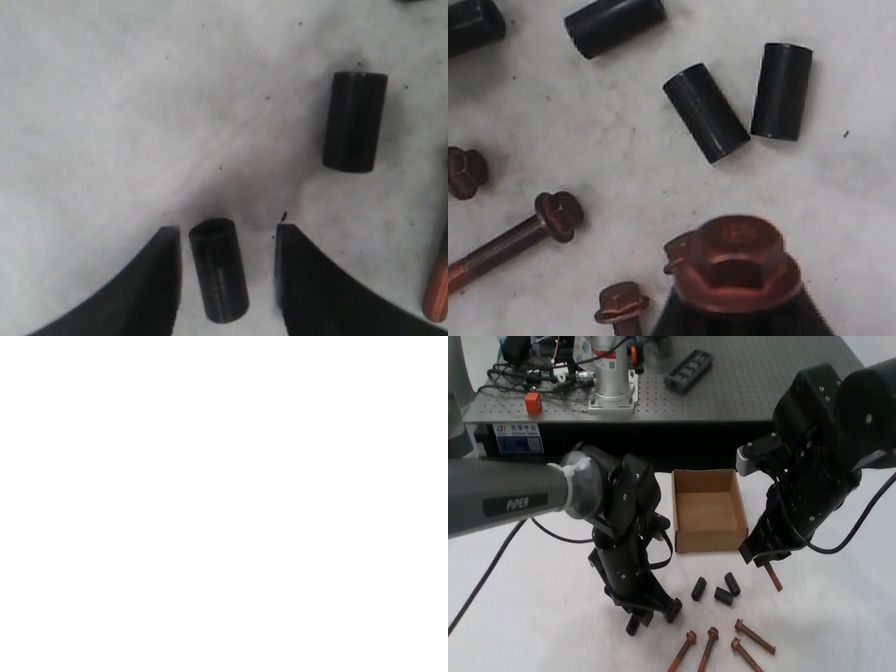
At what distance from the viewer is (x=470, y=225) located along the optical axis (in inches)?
10.27

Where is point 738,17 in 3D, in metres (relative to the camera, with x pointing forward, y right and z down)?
(0.239, 0.025, -0.056)

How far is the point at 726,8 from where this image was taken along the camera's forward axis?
23.9 centimetres

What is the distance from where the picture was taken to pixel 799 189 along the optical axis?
0.239 meters

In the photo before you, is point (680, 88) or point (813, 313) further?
point (680, 88)

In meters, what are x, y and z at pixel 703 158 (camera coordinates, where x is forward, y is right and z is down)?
(0.244, 0.012, -0.003)

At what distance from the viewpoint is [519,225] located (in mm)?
251

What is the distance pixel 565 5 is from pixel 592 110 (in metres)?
0.041

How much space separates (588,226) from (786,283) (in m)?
0.159

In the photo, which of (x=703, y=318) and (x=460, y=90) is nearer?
(x=703, y=318)

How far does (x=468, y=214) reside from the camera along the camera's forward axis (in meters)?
0.261

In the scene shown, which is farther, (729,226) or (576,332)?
(576,332)

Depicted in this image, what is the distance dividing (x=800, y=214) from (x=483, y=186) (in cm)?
12.1

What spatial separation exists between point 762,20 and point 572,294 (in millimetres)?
126

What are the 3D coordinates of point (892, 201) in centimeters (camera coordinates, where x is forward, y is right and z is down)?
(23.4, 8.1, 1.2)

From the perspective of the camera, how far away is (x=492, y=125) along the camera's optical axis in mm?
257

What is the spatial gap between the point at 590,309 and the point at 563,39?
0.338 ft

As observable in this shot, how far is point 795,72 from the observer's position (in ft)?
0.733

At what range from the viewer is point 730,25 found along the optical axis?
0.785 feet

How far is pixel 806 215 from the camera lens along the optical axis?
0.240 metres

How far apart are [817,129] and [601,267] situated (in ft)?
0.318
